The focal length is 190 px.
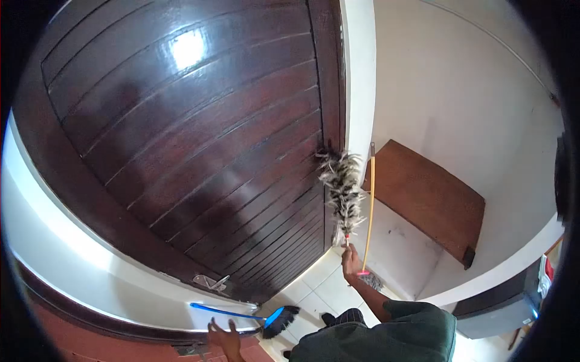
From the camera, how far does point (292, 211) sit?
2.621ft

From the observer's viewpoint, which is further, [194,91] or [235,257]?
[235,257]

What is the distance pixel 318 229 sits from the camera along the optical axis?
1116mm

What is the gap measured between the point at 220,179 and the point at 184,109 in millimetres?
219

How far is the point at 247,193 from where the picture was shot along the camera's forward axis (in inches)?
22.28

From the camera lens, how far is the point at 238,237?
65.2 cm

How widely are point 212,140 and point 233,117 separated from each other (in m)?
0.07

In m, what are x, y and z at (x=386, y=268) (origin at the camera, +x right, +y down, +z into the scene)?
(0.872, 0.782, 1.321)

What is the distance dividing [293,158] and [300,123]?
0.12 meters

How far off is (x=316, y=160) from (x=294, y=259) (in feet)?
2.46

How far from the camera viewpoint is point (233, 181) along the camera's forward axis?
50.8cm

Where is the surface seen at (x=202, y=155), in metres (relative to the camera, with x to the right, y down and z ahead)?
(-0.196, -0.056, 0.396)

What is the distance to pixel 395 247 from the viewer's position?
138.9cm

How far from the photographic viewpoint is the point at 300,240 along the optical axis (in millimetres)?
1034

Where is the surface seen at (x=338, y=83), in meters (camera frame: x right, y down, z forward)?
(0.174, -0.329, 0.551)

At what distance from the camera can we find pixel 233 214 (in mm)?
577

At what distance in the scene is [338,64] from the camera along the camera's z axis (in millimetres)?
501

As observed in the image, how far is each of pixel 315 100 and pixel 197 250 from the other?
2.064ft

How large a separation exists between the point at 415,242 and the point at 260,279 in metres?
1.41
